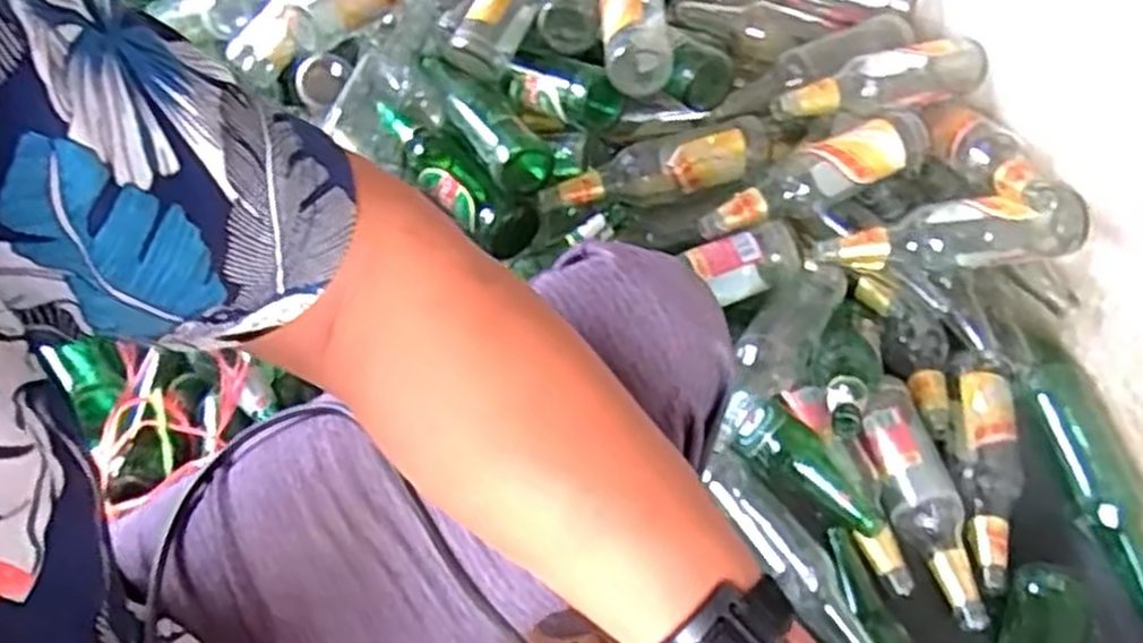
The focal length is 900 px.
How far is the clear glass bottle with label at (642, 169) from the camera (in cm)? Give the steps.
Edge pixels: (539, 201), (772, 142)
Physical span ≈ 27.1 cm
Apparent span = sqrt((772 - 539)^2 + (201 - 142)^2) = 240 px
Depth = focal length * physical span / apparent span = 900 * 27.1 / 240 = 101.6 cm
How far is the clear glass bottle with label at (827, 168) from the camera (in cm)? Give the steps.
Edge pixels: (698, 228), (926, 128)
Physical span ≈ 26.9 cm
Apparent span = sqrt((926 - 698)^2 + (228 - 128)^2) = 249 px
Depth = focal length * physical span / apparent span = 900 * 26.9 / 249 = 97.2 cm
